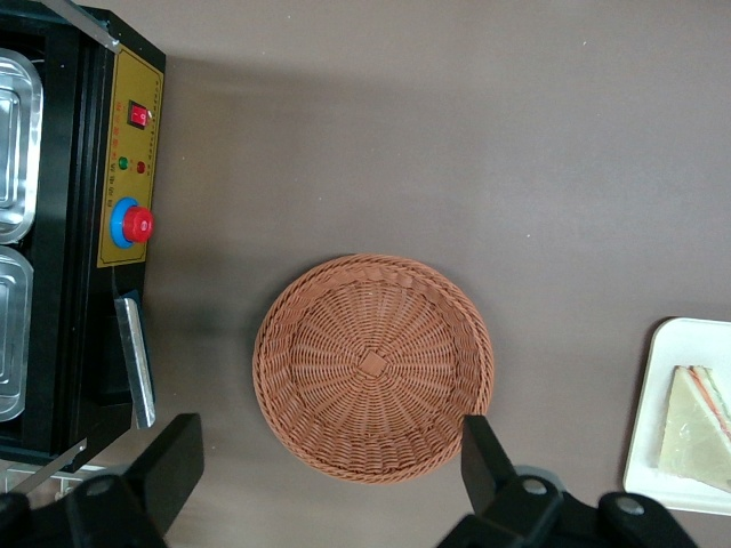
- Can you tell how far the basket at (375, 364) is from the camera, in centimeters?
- Maybe 57.5 cm.
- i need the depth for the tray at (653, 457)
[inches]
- 23.3 in or so.
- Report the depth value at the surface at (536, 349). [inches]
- 22.8 in from the camera.
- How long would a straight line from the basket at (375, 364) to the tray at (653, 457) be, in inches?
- Roughly 15.6 in in a straight line.
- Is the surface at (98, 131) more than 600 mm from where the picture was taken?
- Nope
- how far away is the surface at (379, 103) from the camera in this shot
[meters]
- It's about 0.540 m away.
